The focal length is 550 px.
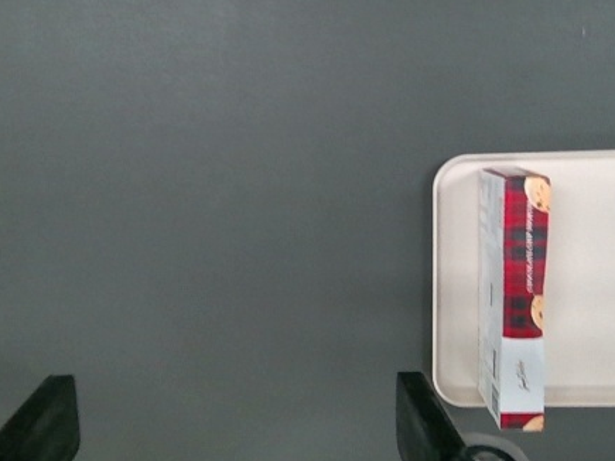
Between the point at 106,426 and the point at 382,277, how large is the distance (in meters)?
0.357

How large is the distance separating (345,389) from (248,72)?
1.162 ft

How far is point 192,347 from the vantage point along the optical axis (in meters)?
0.606

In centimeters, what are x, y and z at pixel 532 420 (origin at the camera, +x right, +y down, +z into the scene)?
(20.2, 17.1, 51.8)

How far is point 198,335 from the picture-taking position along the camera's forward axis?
0.603 m

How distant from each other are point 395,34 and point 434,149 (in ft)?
0.398

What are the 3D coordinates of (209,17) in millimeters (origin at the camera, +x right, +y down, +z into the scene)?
(-99, -217, 541)

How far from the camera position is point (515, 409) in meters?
0.519

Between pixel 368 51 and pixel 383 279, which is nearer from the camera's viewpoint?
pixel 368 51

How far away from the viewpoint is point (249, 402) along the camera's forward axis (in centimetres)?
61.6

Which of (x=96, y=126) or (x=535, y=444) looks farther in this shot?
(x=535, y=444)

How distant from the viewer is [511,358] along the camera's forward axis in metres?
0.511

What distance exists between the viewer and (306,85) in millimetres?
552

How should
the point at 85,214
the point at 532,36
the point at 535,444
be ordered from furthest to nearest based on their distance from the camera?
the point at 535,444 → the point at 85,214 → the point at 532,36

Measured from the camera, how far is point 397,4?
53.6 centimetres

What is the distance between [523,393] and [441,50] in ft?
1.092

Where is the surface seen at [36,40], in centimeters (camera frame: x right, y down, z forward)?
(-28.6, -20.0, 54.7)

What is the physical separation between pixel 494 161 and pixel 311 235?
199 millimetres

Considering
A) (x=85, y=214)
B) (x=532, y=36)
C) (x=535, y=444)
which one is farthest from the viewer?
(x=535, y=444)

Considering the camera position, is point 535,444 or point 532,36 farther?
point 535,444

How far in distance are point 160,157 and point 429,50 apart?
29.5 centimetres

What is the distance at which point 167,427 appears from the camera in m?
0.624

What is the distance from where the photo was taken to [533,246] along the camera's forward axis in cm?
48.8
